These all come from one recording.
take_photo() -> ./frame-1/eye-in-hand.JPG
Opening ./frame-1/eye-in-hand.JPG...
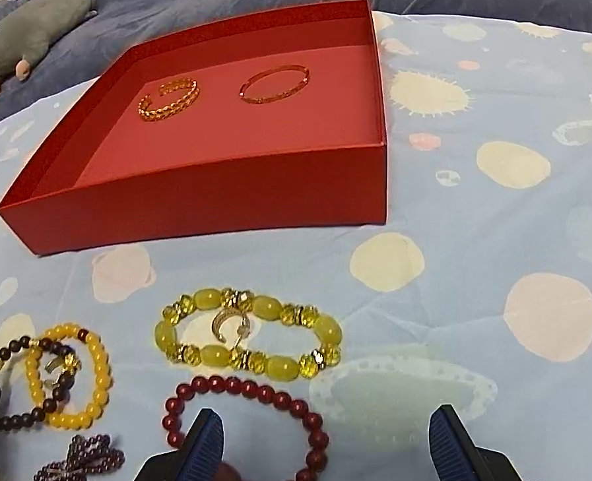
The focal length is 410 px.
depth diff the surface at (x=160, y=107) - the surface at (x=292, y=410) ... 20.2 centimetres
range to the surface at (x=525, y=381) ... 13.7 centimetres
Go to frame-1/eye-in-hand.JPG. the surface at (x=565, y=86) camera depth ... 27.3 centimetres
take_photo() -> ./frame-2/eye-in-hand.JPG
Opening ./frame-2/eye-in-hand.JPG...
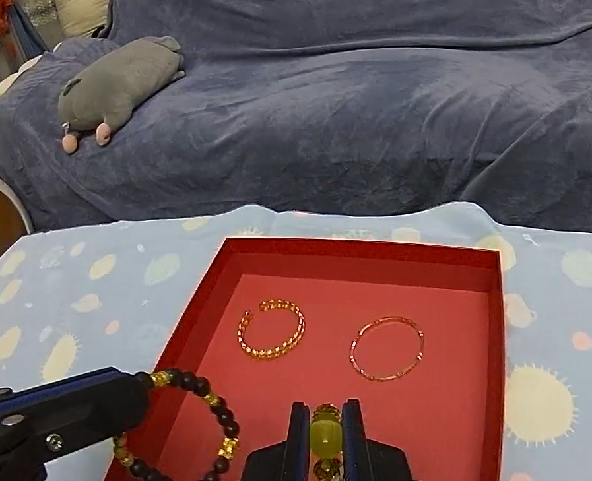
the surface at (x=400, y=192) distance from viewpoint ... 83.1 centimetres
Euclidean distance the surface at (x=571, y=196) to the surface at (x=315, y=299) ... 66.2 centimetres
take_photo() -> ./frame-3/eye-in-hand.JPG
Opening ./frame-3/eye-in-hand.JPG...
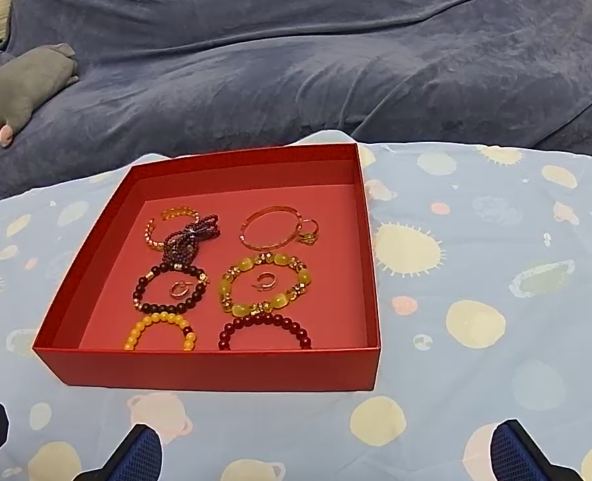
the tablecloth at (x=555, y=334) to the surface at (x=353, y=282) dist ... 16.6 centimetres
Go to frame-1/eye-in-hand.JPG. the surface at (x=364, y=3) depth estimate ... 32.1 centimetres
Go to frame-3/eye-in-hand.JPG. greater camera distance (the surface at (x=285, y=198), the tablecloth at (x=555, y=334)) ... the surface at (x=285, y=198)
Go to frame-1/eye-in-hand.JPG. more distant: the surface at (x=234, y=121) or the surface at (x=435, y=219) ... the surface at (x=234, y=121)
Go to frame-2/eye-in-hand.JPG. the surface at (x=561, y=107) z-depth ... 66.9 centimetres
